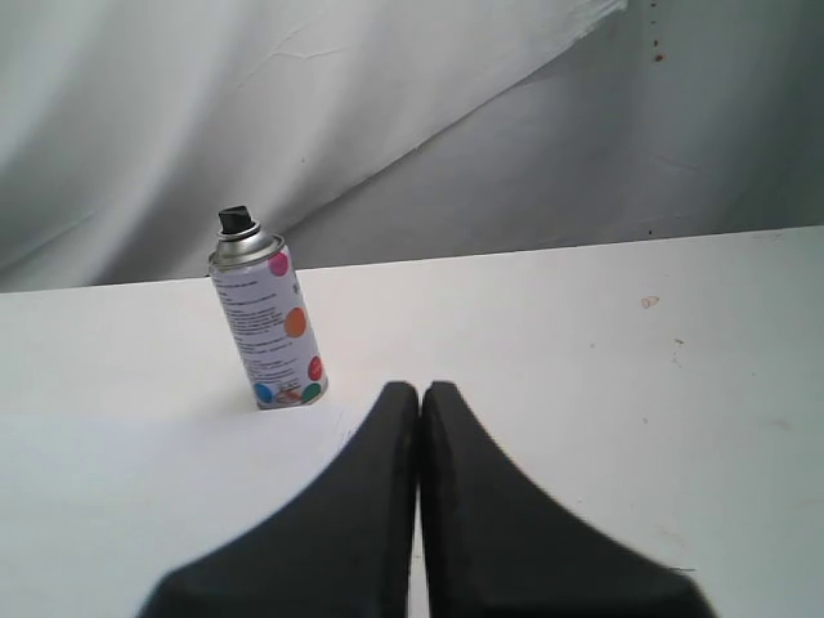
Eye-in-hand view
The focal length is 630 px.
Input: Would lining up on the black nozzle @ (236, 219) mean heading right?
Output: Nope.
Input: Left or right: where is the spray can @ (252, 276) relative to the jaws?
Output: Left.
Input: Along the approach axis only, how far from the fingertips to the spray can @ (252, 276)? Round it.
Output: 0.33 meters.
